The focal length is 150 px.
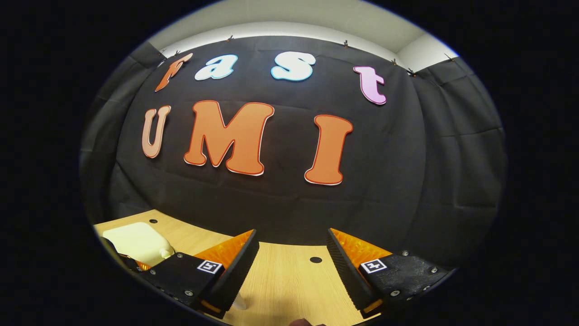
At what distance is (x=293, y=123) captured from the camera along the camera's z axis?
20.47 inches

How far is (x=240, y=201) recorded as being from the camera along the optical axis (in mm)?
582

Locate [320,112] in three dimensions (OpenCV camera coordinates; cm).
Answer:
(12.5, -28.1, 51.1)

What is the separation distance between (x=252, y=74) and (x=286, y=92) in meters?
0.186

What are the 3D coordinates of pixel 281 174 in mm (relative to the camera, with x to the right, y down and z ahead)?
(-23, -14, 557)

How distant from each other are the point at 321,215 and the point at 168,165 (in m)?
0.757

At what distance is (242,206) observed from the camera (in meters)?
0.587

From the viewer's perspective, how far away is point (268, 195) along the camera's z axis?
57.6 cm

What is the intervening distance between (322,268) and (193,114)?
922mm

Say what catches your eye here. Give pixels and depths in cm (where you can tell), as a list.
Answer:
- table (289, 283): 39.1 cm
- suitcase (135, 239)
- black cloth wall (281, 203): 58.4 cm

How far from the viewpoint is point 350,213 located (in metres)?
0.599

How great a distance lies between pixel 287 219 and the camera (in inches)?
23.65

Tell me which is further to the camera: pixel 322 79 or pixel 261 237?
pixel 261 237

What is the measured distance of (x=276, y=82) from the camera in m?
0.486

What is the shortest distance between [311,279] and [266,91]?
2.707ft

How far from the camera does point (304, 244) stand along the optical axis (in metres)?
0.657
